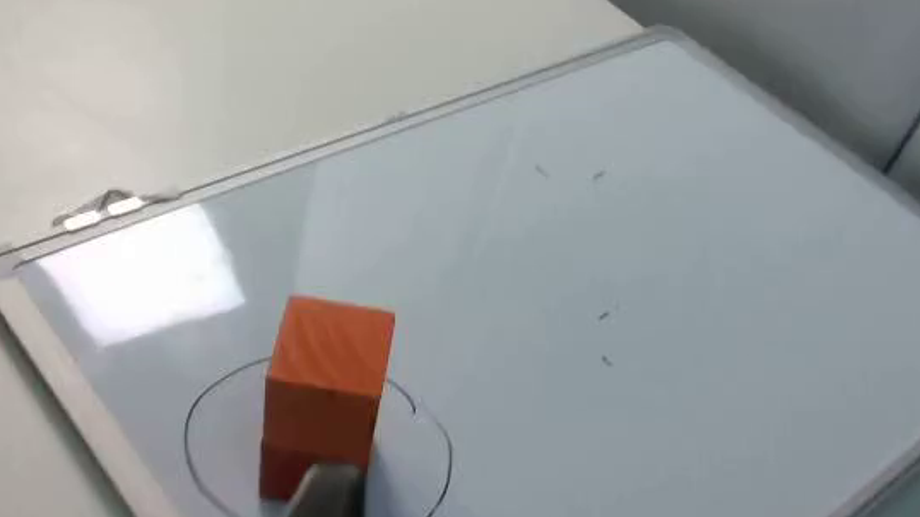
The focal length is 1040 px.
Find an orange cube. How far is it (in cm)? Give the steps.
Pixel: (327, 375)
Edge pixels: (265, 392), (377, 413)
Apparent span = √((377 - 265)² + (413 - 392)²) = 114 px
Physical span ≈ 4.8 cm
Distance from the camera = focal length · physical span / apparent span = 1040 · 4.8 / 114 = 43.8 cm
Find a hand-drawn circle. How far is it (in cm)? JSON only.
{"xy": [414, 452], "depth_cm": 53.8}
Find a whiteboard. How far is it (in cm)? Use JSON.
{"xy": [672, 358], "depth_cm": 61.7}
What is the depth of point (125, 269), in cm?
59.5
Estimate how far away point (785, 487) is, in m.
0.565
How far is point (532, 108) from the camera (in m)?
0.774
